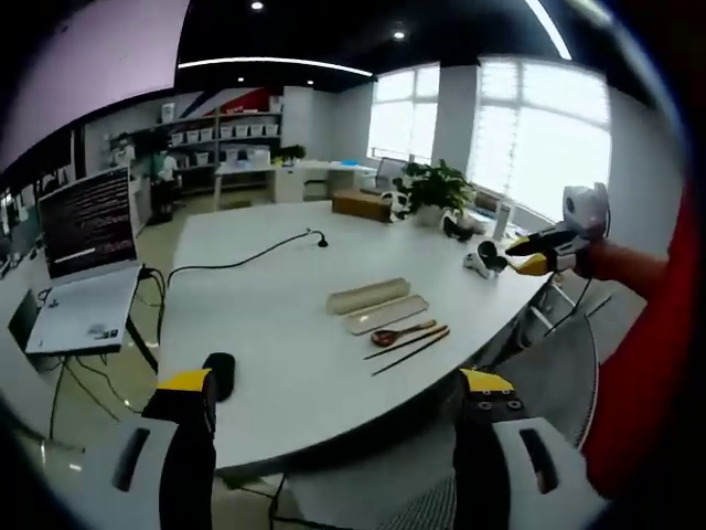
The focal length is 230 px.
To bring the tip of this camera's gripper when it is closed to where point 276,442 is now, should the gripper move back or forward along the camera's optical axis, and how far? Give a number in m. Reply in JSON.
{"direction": "forward", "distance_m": 0.144}

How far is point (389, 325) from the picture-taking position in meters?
0.526

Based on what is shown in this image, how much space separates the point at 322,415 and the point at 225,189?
17.815 ft

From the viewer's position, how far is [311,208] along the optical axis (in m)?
1.267

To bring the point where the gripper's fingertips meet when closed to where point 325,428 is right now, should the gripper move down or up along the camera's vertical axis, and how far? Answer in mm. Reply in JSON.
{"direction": "down", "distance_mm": 202}

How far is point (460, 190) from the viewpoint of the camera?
1.066 m

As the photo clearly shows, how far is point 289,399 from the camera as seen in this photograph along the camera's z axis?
341 mm

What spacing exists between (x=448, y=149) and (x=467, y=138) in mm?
359

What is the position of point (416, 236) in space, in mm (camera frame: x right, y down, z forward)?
(321, -140, 1038)

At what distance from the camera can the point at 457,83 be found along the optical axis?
221.1cm

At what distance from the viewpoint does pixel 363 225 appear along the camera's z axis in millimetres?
1091

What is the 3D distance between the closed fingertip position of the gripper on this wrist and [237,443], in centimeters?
29.9

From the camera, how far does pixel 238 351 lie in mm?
410

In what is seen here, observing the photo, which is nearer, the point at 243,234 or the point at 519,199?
the point at 243,234

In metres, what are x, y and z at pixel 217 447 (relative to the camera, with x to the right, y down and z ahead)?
(-0.195, 0.274, 0.234)

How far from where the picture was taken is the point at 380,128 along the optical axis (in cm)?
403.8

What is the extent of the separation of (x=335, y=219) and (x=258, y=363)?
33.40 inches

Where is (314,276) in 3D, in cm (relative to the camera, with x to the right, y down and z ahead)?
(-9.1, 2.7, 67.3)

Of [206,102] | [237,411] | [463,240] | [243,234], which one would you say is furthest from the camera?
[206,102]

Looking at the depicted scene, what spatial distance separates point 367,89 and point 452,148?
9.148ft

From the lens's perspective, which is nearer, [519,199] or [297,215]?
[297,215]

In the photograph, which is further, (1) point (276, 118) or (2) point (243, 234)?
(1) point (276, 118)

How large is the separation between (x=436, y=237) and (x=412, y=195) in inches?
9.88

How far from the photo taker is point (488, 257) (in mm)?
815

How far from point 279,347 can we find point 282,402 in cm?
12.7

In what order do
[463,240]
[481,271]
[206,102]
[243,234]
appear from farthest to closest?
[206,102], [463,240], [243,234], [481,271]

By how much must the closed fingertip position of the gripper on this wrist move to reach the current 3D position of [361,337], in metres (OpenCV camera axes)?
(0.034, 0.099, 0.362)
